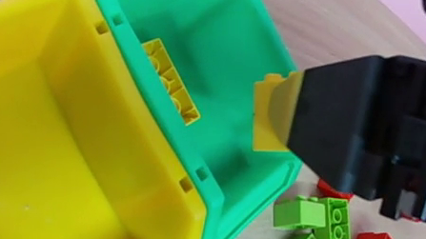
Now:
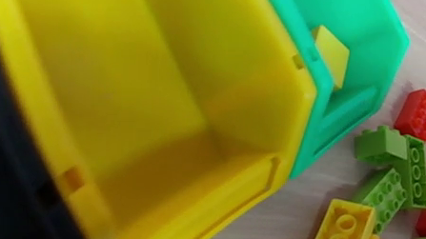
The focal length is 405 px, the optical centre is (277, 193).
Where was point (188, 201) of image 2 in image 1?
out of view
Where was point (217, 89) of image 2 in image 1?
[123, 196]
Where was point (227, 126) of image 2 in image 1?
[136, 227]
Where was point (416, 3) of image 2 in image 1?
[351, 43]
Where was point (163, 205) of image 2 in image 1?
out of view
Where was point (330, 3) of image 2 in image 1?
[242, 78]
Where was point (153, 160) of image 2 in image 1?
out of view
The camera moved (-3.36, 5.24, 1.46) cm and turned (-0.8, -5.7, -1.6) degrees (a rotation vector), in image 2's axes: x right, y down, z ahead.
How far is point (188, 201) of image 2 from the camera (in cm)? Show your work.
Same point in image 1: out of view, so can't triangulate
Estimated depth ≈ 18.1 cm
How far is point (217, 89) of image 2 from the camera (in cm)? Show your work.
Same point in image 1: (123, 196)
Lens distortion: too large to triangulate
Estimated depth ≈ 21.2 cm
